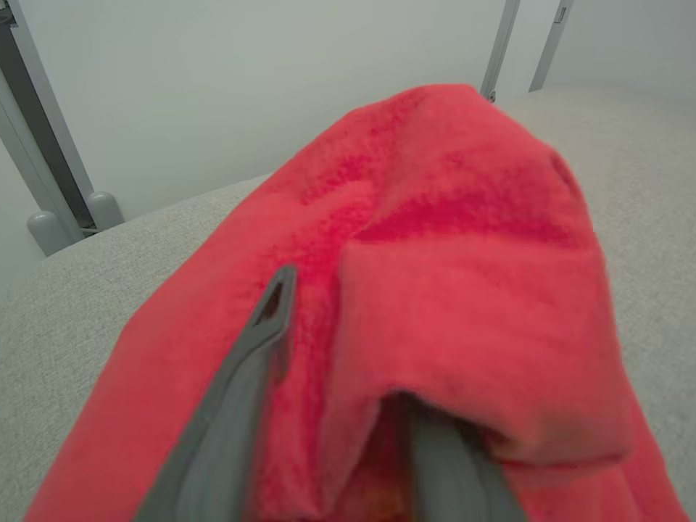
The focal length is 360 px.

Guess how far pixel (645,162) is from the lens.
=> 401mm
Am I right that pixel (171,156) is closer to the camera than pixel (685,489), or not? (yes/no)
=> no
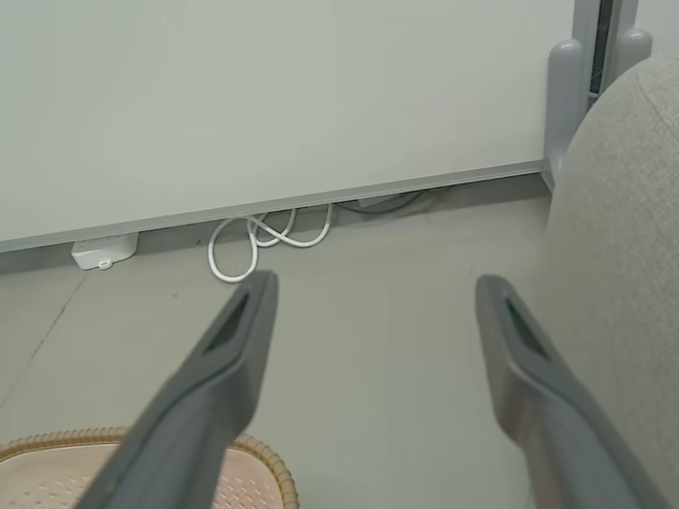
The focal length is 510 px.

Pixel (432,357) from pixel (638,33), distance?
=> 449mm
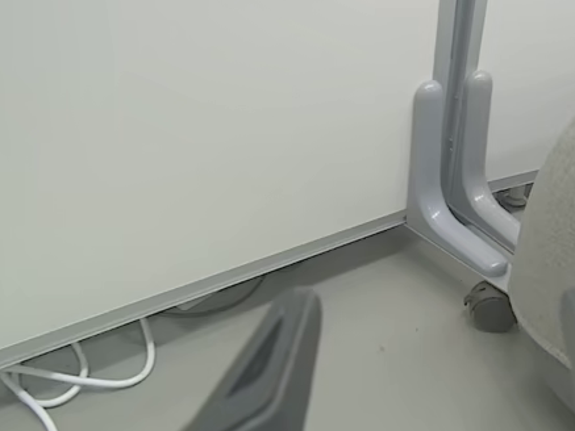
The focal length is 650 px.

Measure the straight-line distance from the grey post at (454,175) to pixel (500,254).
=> 135mm
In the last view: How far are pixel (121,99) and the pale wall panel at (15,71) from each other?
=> 76mm
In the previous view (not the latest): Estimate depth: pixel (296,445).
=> 529mm
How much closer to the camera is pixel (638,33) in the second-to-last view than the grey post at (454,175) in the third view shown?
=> 250mm
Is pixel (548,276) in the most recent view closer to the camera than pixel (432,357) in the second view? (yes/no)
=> yes
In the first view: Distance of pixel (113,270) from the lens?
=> 256mm
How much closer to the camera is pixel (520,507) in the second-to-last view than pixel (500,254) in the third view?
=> 286mm
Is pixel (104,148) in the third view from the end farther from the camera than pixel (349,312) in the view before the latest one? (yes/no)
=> no
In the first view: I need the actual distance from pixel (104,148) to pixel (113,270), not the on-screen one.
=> 332mm
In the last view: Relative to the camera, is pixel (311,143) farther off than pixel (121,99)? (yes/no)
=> yes
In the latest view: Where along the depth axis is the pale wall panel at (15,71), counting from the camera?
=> 529mm
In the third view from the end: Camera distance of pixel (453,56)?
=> 863mm
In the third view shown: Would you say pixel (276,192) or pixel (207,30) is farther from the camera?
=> pixel (276,192)
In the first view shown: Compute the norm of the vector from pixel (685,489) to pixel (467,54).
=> 987mm
